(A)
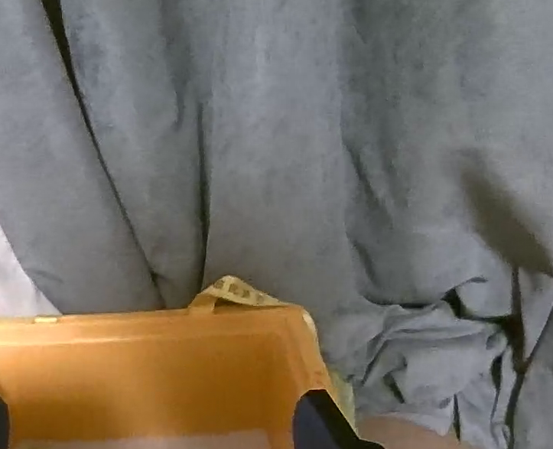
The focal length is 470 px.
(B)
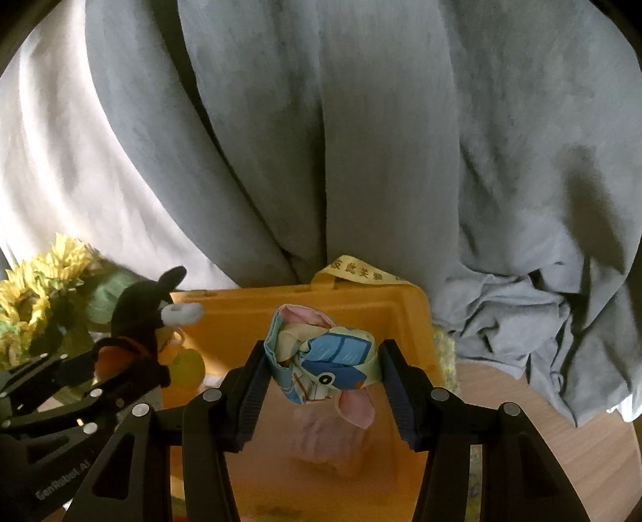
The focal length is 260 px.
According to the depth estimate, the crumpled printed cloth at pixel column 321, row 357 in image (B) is 97 mm from the camera.
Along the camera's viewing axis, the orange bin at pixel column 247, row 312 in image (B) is 231 mm out.
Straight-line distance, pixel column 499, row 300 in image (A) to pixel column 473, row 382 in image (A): 89 mm.
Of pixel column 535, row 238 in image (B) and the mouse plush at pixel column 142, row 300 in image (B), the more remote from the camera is pixel column 535, row 238 in image (B).
